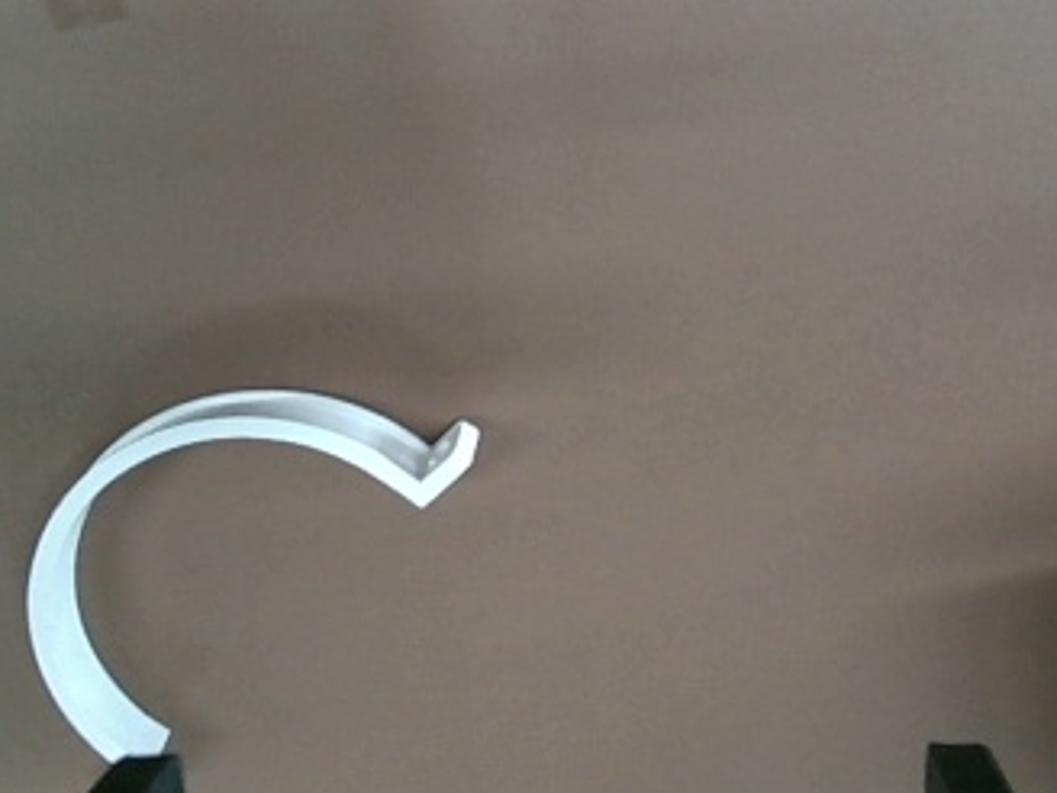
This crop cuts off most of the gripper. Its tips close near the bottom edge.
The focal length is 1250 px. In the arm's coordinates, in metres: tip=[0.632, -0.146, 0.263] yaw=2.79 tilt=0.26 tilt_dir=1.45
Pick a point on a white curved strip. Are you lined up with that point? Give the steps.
White curved strip: pixel (343, 430)
Where the gripper would land: (559, 218)
Gap right in the picture ≈ -0.076 m
Gap up in the picture ≈ -0.068 m
Picture right, in the arm's axes = (cos(yaw), sin(yaw)) = (cos(2.79), sin(2.79)) = (-0.939, 0.344)
Picture up, in the arm's axes = (-sin(yaw), cos(yaw)) = (-0.344, -0.939)
Move = gap right × picture right + gap up × picture up = -0.076 × (-0.939, 0.344) + (-0.068) × (-0.344, -0.939) = (0.095, 0.038) m
Goal = tip + move = (0.632, -0.146) + (0.095, 0.038) = (0.727, -0.108) m
Distance to move = √(0.095² + 0.038²) = 0.102 m
Lined up (within 0.02 m)? 0.102 ≥ 0.02, so no
